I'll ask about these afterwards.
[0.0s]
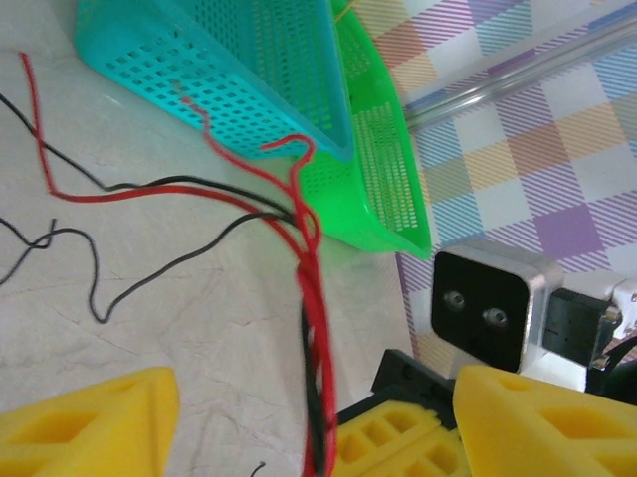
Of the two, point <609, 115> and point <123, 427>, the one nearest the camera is point <123, 427>.
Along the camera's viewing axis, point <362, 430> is 13.5 centimetres out.
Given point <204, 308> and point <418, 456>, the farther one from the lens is point <204, 308>.
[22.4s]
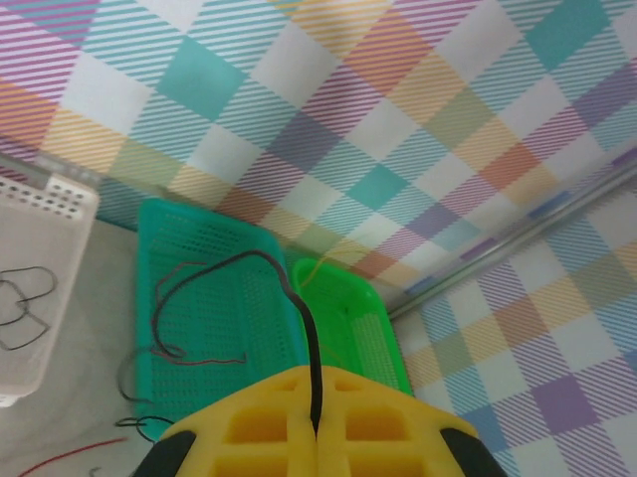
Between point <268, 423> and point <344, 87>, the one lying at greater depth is point <344, 87>.
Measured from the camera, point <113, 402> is 49.7 centimetres away.
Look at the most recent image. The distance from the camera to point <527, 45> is 53.5 centimetres.
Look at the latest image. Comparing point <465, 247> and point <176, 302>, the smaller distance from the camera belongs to point <176, 302>.
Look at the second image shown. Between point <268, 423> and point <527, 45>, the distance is 63.3 centimetres.
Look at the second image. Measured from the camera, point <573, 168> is 74.9 centimetres away.
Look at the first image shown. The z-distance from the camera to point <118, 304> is 24.8 centimetres.
